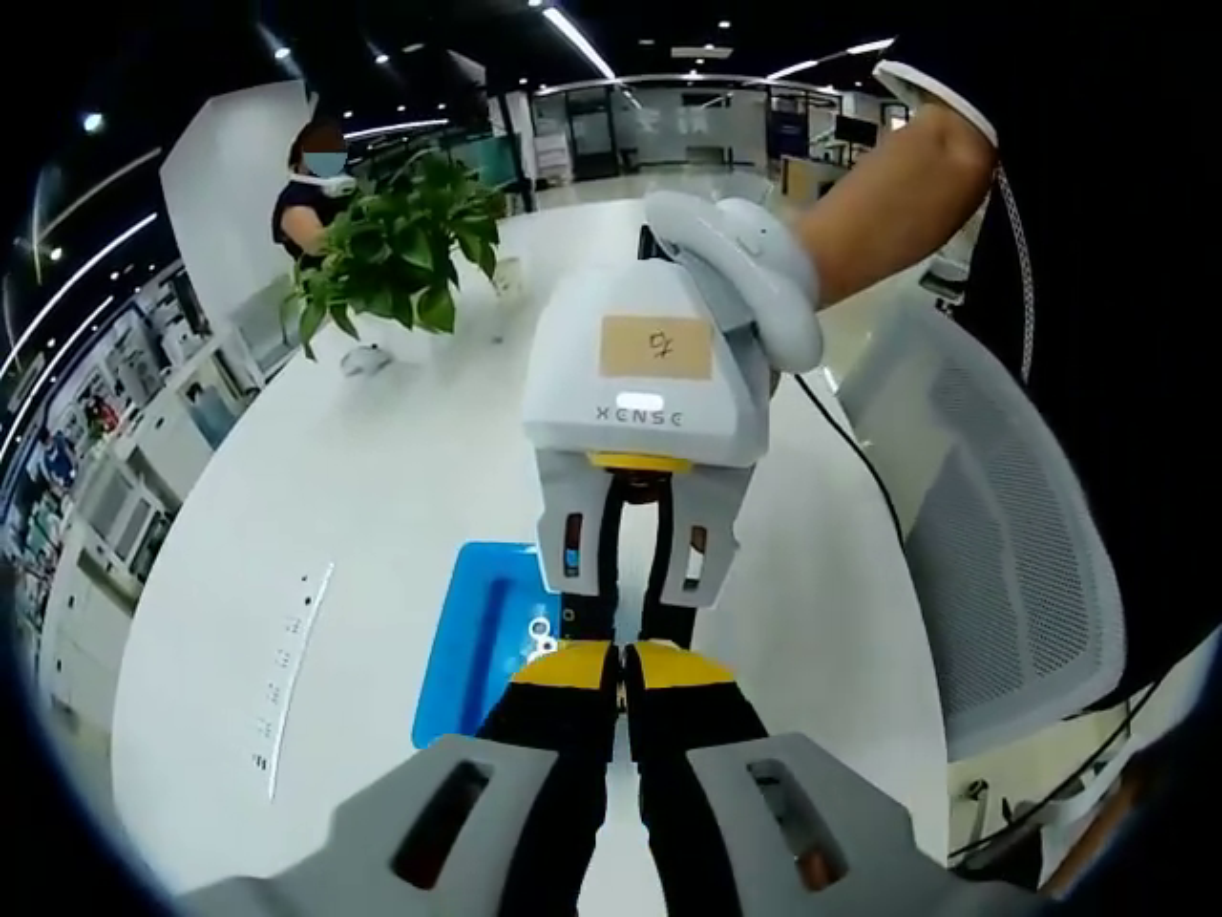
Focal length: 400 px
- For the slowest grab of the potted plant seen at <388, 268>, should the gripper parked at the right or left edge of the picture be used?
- Right.
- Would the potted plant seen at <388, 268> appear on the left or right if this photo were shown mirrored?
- Right.
